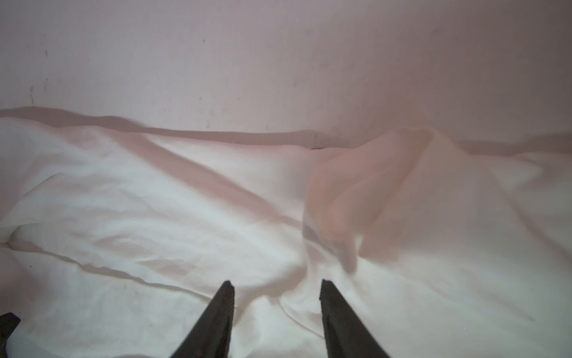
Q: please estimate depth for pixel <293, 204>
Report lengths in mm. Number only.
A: 146
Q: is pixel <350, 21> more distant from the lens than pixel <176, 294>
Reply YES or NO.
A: NO
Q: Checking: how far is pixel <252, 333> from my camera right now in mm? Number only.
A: 163
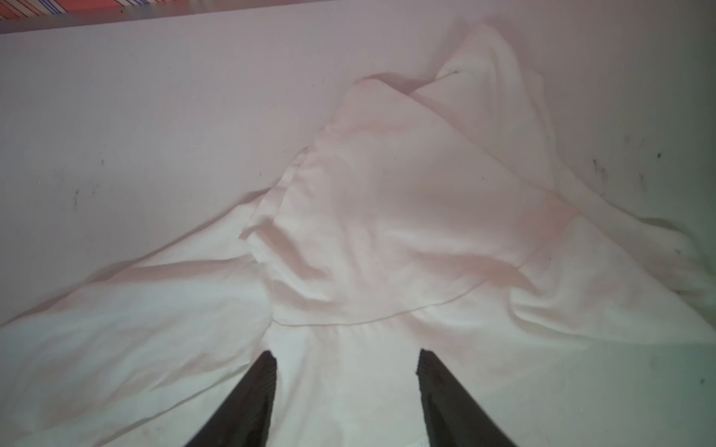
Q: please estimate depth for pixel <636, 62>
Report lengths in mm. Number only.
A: 189
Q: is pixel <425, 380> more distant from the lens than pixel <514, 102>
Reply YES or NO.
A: NO
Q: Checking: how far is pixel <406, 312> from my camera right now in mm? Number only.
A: 198
